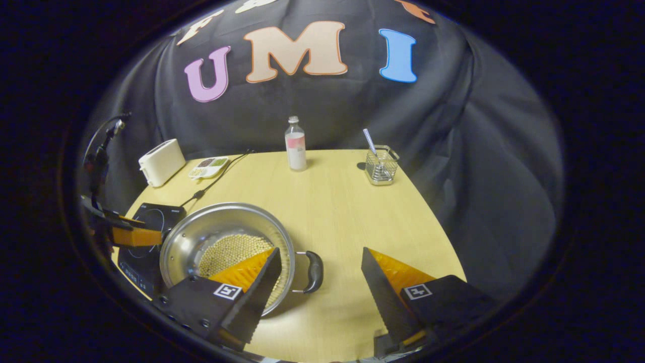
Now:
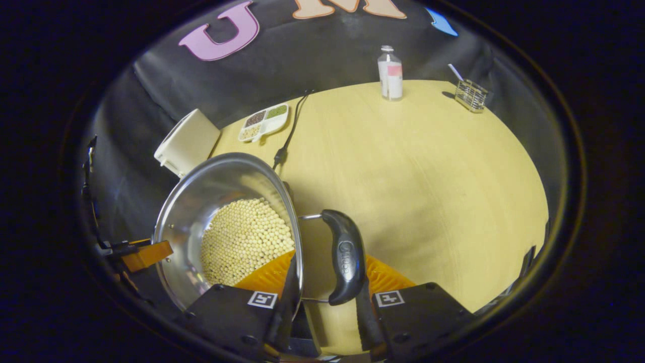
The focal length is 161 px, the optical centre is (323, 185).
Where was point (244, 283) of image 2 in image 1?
on the gripper
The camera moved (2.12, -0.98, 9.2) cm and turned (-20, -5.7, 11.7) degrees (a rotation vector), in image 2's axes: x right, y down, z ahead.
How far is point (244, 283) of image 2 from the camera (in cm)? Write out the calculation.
Same point in image 1: it moves with the camera, so can't triangulate
Depth ≈ 7.4 cm
